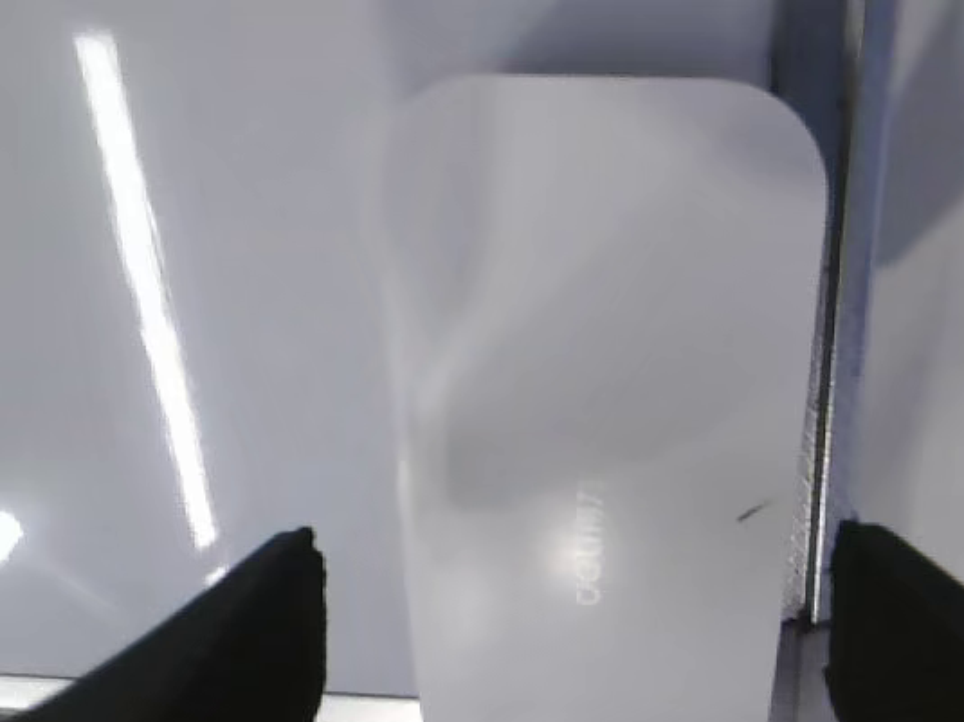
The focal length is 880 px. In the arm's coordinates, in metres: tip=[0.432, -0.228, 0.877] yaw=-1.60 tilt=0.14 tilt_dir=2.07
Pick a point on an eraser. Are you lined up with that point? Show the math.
Eraser: pixel (604, 361)
Going straight down, the gripper lands at: (582, 521)
Gap right in the picture ≈ 0.002 m
Gap up in the picture ≈ 0.025 m
Picture right, in the arm's axes = (cos(yaw), sin(yaw)) = (cos(-1.60), sin(-1.60)) = (-0.029, -1.000)
Picture up, in the arm's axes = (-sin(yaw), cos(yaw)) = (1.000, -0.029)
Move = gap right · picture right + gap up · picture up = 0.002 · (-0.029, -1.000) + 0.025 · (1.000, -0.029) = (0.025, -0.003) m
Goal = tip + move = (0.432, -0.228) + (0.025, -0.003) = (0.457, -0.231) m
Distance to move = √(0.025² + (-0.003)²) = 0.025 m
Lined up (within 0.02 m)? 0.025 ≥ 0.02, so no
